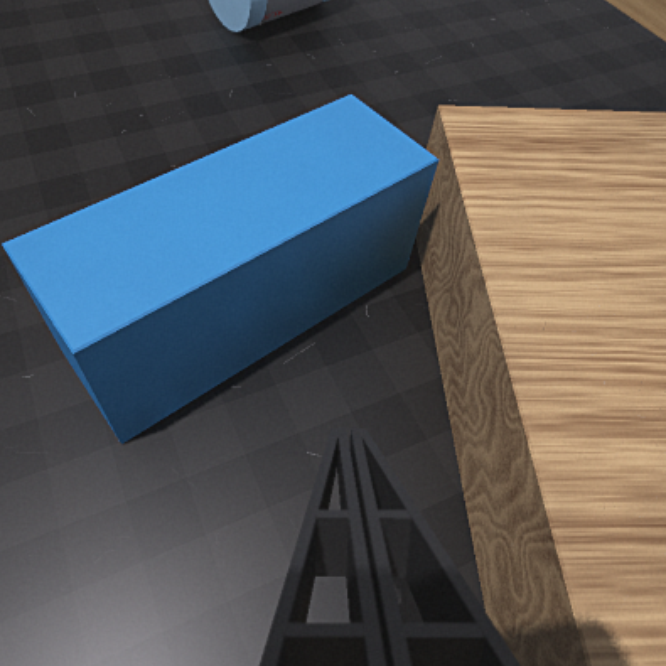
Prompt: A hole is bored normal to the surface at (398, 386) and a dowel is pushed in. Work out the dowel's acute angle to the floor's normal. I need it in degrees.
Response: 0

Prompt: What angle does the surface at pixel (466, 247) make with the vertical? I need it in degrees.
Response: 1

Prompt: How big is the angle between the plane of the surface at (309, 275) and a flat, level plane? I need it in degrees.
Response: 90

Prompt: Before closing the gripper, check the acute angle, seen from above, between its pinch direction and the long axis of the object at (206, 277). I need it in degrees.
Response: 38

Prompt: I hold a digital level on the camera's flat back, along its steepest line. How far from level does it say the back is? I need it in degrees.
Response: 35

